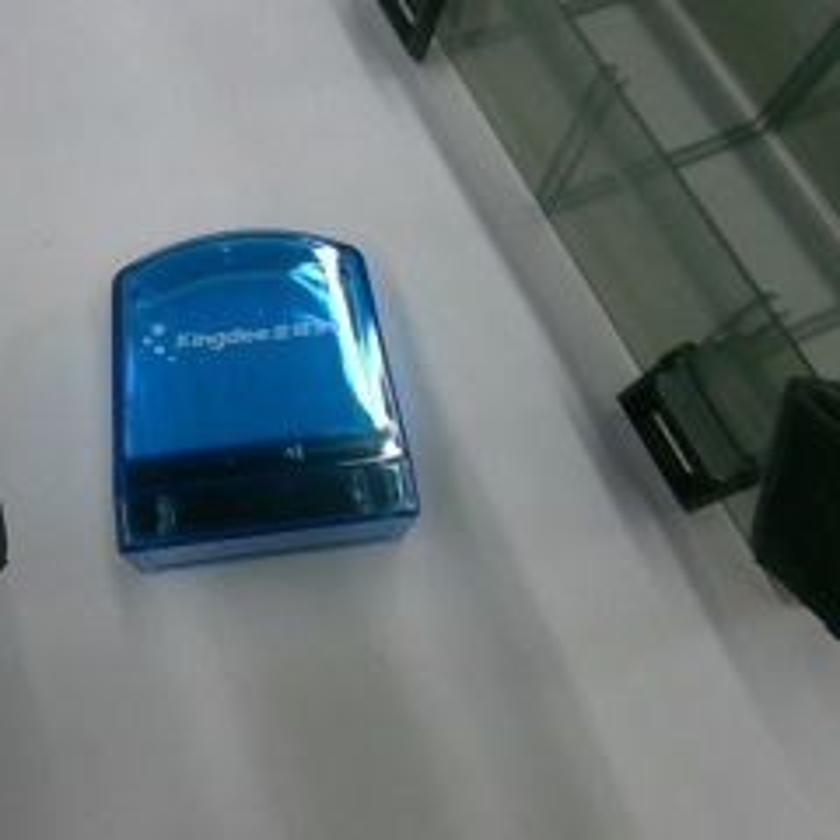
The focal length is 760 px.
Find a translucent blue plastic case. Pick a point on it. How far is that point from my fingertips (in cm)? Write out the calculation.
Where the fingertips would meet: at (380, 464), depth ≈ 11.2 cm
Translucent blue plastic case: at (264, 446), depth ≈ 12.8 cm
Forward = object depth - fingertip depth = 12.8 - 11.2 = 1.6 cm
Right of the fingertips ≈ -1.8 cm
Down from the fingertips ≈ -0.2 cm
Distance = √(forward² + right² + down²) = √(1.6² + (-1.8)² + (-0.2)²) = 2.4 cm
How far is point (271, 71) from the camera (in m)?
0.180
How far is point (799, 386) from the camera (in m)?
0.080
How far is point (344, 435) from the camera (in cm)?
13.0
